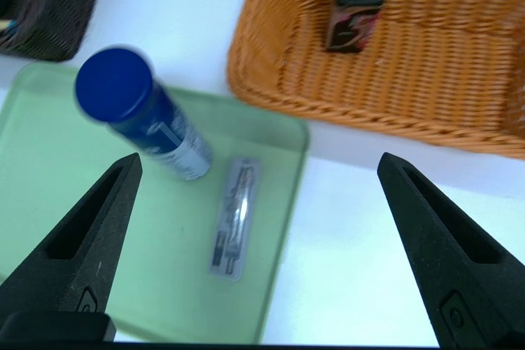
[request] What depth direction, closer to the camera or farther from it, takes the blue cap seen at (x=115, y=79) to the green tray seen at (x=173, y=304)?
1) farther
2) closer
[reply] 1) farther
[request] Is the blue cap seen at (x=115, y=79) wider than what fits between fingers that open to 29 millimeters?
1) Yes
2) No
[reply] 1) Yes
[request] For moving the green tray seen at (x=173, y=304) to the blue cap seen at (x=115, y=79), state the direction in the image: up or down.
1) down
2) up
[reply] 2) up
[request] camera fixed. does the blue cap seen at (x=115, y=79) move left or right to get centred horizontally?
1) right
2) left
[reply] 1) right
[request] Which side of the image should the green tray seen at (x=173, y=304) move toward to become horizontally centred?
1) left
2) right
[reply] 2) right
